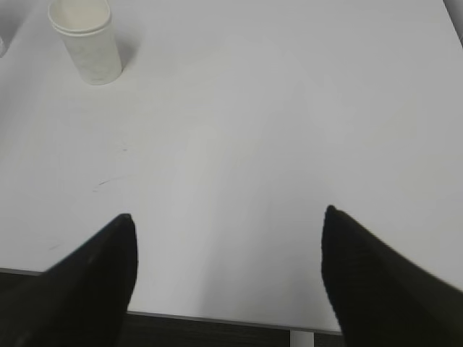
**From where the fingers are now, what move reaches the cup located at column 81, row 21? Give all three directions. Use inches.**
Left: 6.8 inches; up: 1.9 inches; forward: 14.5 inches

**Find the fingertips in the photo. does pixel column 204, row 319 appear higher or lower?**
Lower

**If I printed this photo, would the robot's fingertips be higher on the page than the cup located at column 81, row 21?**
No

